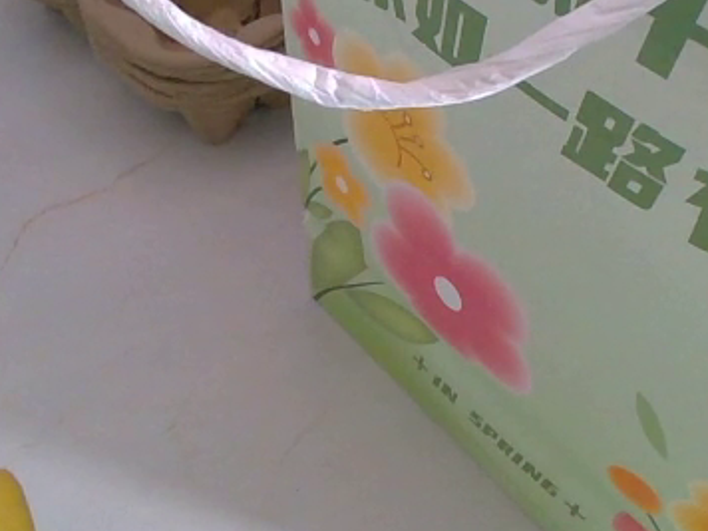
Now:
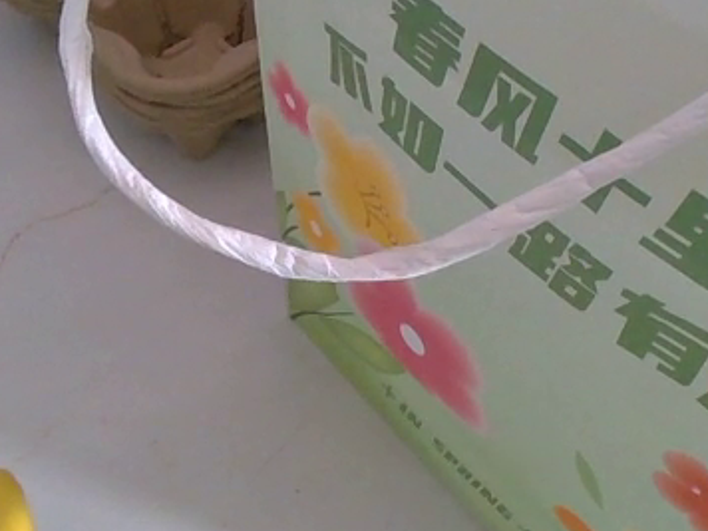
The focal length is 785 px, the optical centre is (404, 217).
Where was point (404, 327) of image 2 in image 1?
[439, 280]
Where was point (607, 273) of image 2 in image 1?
[678, 154]
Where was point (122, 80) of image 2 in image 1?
[135, 55]
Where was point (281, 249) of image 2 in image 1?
[320, 72]
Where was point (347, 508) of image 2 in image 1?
[378, 492]
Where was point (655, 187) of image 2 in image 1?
out of view
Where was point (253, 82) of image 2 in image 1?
hidden
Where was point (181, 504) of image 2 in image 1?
[202, 490]
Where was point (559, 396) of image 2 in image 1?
[618, 327]
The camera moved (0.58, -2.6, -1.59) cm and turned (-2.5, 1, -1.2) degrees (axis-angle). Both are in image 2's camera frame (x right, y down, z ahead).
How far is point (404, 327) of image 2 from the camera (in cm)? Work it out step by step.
Match in image 1: (439, 280)
Lens distortion: small
Without the rotation = (439, 280) rotated by (2.5, -1, 1.2) degrees = (424, 246)
Parallax in y = 246 − 327 = -81 px
Pixels from centre = 246 − 217 = 29 px
Depth = (focal length × move down − pixels from centre × move ahead) ÷ parallax = (785 × (-2.6) − 29 × (-1.59)) ÷ (-81) = (-2041 − (-46.11)) ÷ (-81) = -1994.89 ÷ (-81) = 24.6 cm
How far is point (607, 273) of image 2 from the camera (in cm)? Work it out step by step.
Match in image 1: (678, 154)
Lens distortion: small
Without the rotation = (678, 154) rotated by (2.5, -1, 1.2) degrees = (665, 125)
Parallax in y = 125 − 273 = -148 px
Pixels from centre = 125 − 217 = -92 px
Depth = (focal length × move down − pixels from centre × move ahead) ÷ parallax = (785 × (-2.6) − (-92) × (-1.59)) ÷ (-148) = (-2041 − 146.28) ÷ (-148) = -2187.28 ÷ (-148) = 14.8 cm
